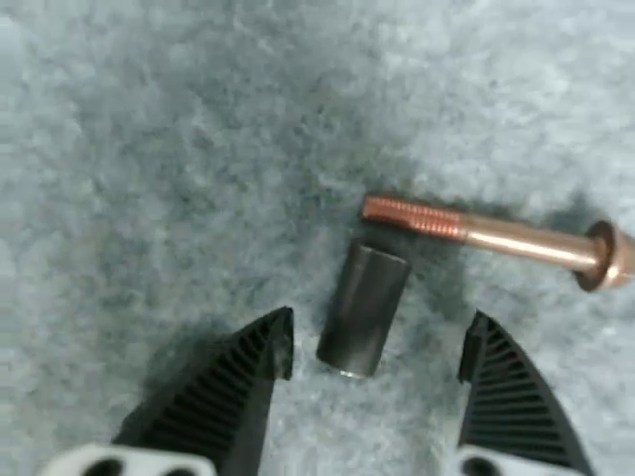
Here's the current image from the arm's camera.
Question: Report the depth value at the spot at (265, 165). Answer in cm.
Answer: 13.5 cm.

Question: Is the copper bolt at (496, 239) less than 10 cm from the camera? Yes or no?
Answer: No.

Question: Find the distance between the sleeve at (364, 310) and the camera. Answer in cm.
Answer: 12.3 cm.

